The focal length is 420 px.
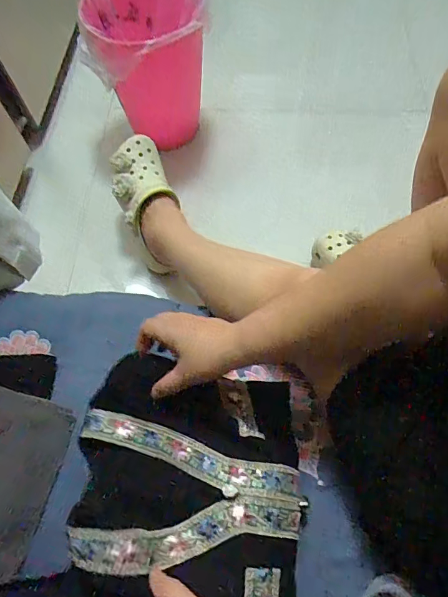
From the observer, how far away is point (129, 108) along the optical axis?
99.5 centimetres

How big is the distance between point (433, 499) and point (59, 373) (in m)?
0.488

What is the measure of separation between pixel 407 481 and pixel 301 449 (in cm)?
12.6

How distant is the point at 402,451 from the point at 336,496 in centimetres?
9.7

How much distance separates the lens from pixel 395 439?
1.494ft

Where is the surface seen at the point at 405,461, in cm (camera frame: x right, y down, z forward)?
(19.7, 17.7, 45.1)

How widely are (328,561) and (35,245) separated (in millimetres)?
644

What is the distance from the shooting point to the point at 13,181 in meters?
1.038

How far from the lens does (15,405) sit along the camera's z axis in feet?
1.777

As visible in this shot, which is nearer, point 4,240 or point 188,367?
point 188,367

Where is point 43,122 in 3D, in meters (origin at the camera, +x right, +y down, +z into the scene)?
(-0.456, -0.445, 1.082)

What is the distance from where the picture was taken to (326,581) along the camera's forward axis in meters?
0.463

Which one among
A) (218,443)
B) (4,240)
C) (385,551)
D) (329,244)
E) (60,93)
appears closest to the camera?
(385,551)

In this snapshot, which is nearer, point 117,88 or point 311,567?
point 311,567

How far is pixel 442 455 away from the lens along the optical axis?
0.434m

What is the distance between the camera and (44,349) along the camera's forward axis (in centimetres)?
62.3

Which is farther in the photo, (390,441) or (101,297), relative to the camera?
(101,297)

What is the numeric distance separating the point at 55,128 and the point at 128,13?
32.5cm

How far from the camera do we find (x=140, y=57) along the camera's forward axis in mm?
861

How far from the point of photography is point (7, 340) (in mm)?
634

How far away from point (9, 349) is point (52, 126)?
708mm

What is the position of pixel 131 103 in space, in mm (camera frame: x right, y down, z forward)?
(-211, -447, 978)

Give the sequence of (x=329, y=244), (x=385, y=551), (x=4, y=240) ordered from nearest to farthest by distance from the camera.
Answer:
(x=385, y=551), (x=4, y=240), (x=329, y=244)
